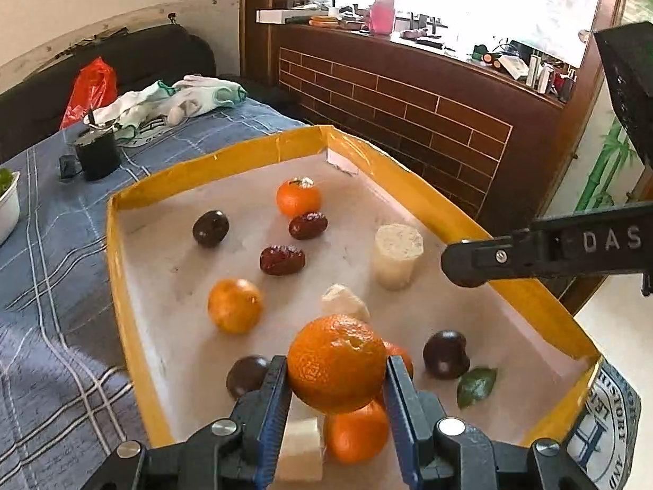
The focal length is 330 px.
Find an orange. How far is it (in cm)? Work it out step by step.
Position in the image: (337, 359)
Edge pixels: (287, 363), (385, 363)
Size in the image = 385 - 287 = 98 px
Real size ~ 3.3 cm
Distance from the camera = focal length * real size / size in the image = 330 * 3.3 / 98 = 11.1 cm
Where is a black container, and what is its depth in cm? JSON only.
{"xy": [96, 146], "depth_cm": 29.4}
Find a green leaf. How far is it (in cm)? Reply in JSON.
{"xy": [476, 385], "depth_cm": 17.5}
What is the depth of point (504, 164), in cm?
71.9
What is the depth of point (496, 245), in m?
0.13
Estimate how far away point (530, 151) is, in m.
0.65
